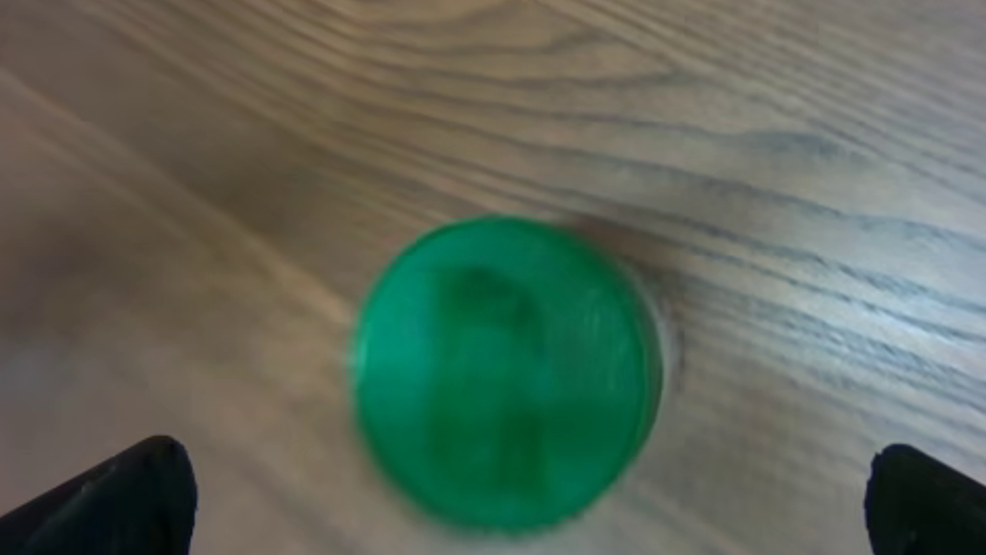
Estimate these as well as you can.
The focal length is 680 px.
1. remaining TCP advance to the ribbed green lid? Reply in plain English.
1.8 in or so.
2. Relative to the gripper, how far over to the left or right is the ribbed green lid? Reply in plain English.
I'd say 0.3 in left.
